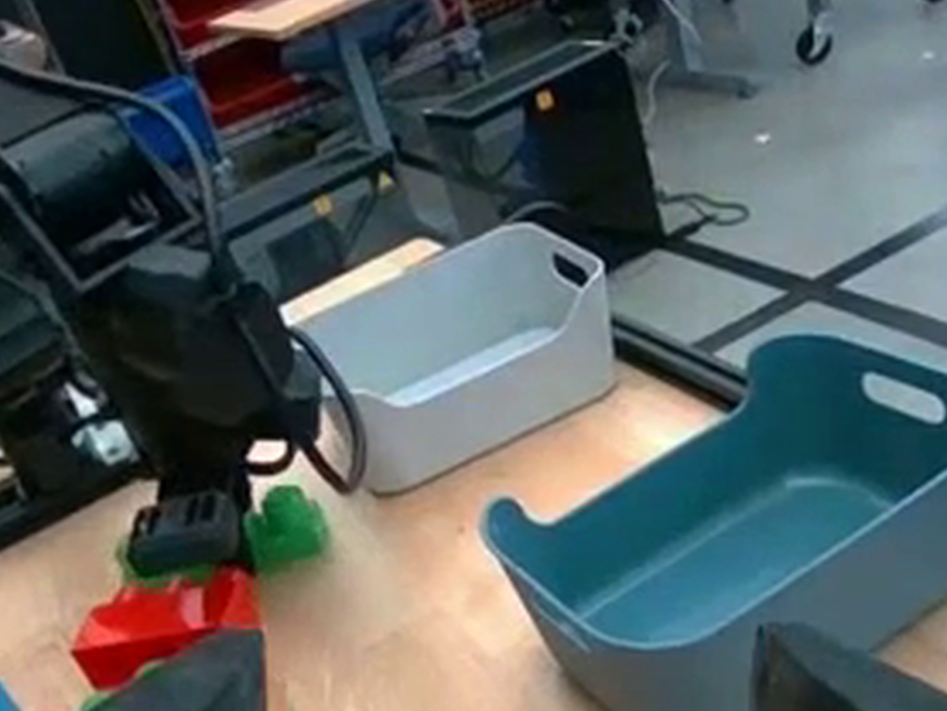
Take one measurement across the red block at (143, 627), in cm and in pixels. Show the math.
Real span: about 9.9 cm
Edge pixels: (78, 656), (251, 582)
Apparent span = sqrt((251 - 78)^2 + (656 - 582)^2) = 188 px
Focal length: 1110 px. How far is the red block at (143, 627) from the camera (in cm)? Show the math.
Distance from the camera = focal length * real span / apparent span = 1110 * 9.9 / 188 = 58.5 cm
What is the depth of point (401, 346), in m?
0.772
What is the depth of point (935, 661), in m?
0.445
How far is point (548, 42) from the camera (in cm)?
480.4
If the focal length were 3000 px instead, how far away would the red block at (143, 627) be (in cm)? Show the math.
Distance from the camera = focal length * real span / apparent span = 3000 * 9.9 / 188 = 158.0 cm
